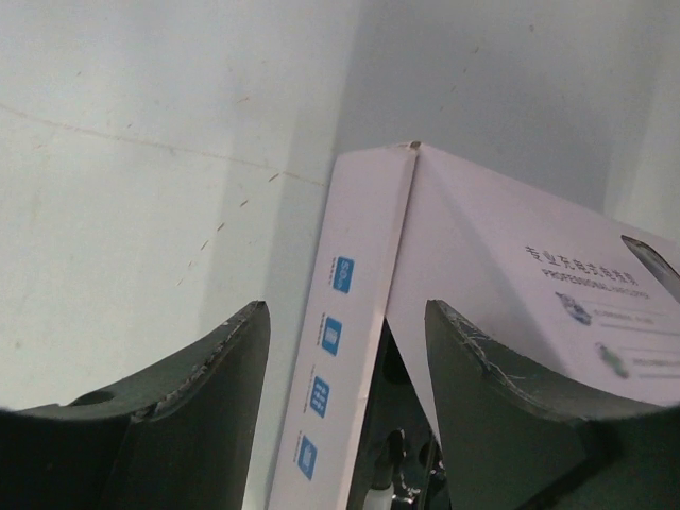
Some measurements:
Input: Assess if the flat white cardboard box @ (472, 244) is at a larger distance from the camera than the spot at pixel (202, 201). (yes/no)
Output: no
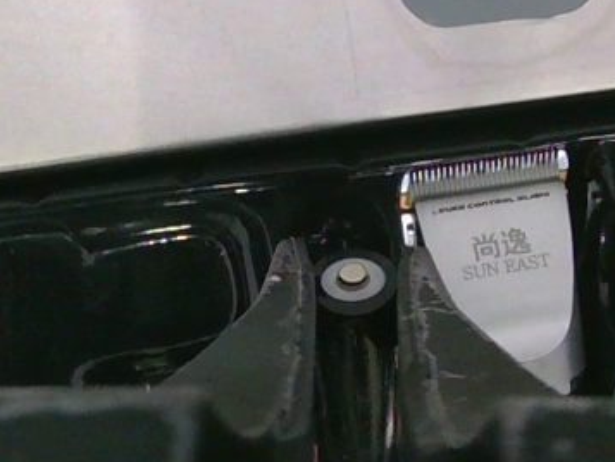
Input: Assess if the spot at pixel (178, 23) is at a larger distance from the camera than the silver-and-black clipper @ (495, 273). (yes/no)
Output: no
